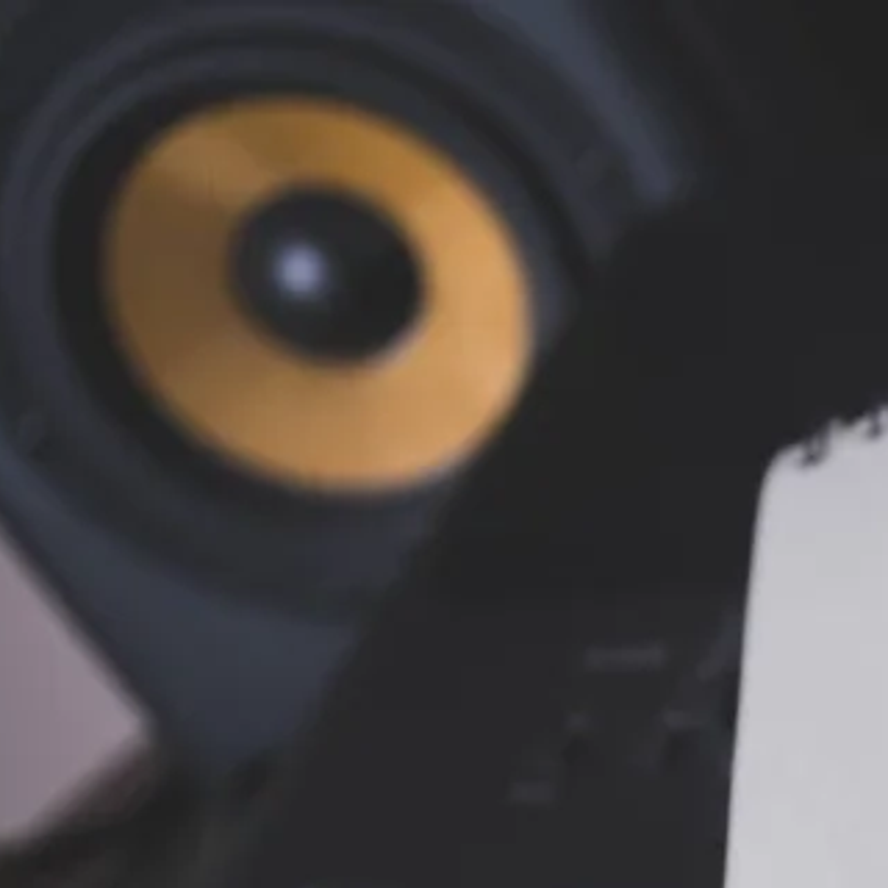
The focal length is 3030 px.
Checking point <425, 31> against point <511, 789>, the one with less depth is point <511, 789>.
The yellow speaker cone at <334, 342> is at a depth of 65.3 cm.
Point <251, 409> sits 66.4 cm from the camera.
